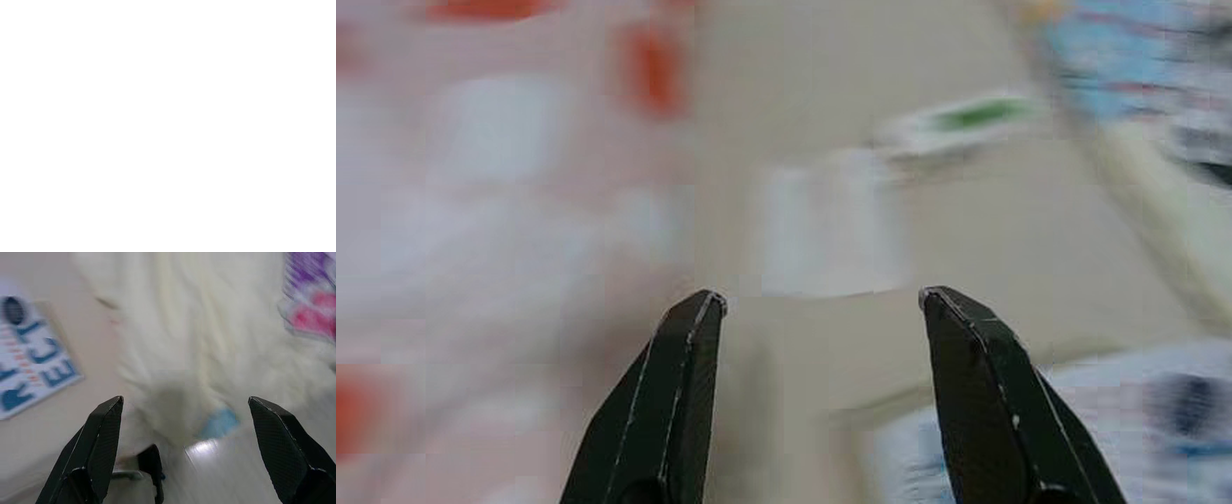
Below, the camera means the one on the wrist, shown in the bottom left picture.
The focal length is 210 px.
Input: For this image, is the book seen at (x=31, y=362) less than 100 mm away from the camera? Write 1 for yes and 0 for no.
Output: 0
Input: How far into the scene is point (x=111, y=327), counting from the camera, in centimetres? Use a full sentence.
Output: In camera coordinates, point (x=111, y=327) has a depth of 35.1 cm.
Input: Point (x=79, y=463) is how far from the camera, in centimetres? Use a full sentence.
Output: The distance between the lens and point (x=79, y=463) is 6.7 cm.
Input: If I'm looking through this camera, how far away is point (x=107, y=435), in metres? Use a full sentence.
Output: Point (x=107, y=435) sits 0.087 m from the camera.
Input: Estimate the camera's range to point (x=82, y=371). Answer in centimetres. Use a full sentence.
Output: Along the camera's viewing axis, point (x=82, y=371) is 32.1 cm out.
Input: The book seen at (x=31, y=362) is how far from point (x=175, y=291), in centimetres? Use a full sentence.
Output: The distance separating point (x=175, y=291) and the book seen at (x=31, y=362) is roughly 23.2 cm.
